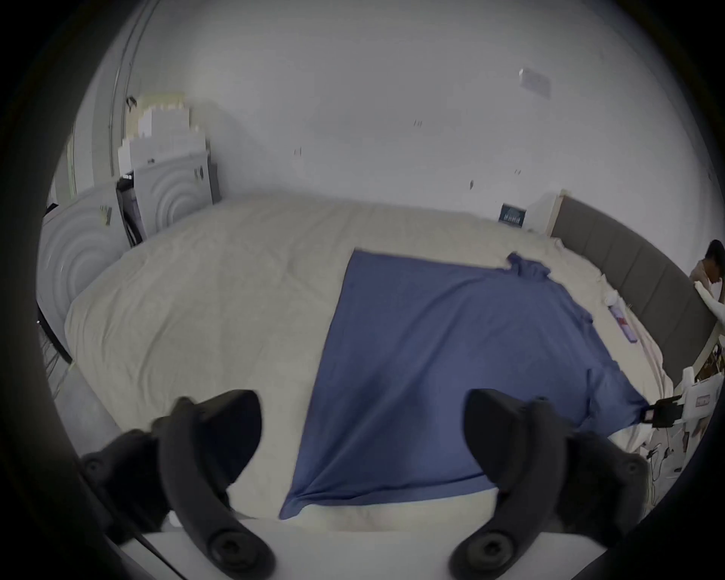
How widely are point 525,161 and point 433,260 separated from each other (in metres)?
1.02

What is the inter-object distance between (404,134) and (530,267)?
2.876ft

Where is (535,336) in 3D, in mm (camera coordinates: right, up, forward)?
(346, -92, 334)

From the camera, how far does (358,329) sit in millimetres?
328

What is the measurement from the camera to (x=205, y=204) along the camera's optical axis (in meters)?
1.02

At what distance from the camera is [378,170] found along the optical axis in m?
1.03

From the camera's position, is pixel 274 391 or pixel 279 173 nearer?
pixel 274 391

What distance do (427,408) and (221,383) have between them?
26.6cm

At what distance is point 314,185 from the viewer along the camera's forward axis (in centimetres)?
111.9

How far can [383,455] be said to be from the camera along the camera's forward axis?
183 mm

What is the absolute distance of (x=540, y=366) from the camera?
0.28 m

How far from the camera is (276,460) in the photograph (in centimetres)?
16.7

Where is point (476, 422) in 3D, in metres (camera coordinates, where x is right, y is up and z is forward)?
(0.052, -0.060, 0.077)

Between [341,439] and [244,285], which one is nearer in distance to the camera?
[341,439]

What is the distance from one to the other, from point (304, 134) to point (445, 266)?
1.05 m

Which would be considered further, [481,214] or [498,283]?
[481,214]

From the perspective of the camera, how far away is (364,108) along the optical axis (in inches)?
32.90

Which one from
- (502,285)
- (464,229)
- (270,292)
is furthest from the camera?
(464,229)

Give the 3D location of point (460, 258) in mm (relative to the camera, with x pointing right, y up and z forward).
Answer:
(273, 91, 558)

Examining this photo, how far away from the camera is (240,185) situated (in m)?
1.15

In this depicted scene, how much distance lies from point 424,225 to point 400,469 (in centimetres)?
74.8

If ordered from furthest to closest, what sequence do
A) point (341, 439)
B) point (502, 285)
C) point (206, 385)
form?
1. point (502, 285)
2. point (206, 385)
3. point (341, 439)

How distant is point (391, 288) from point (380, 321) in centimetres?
9.6
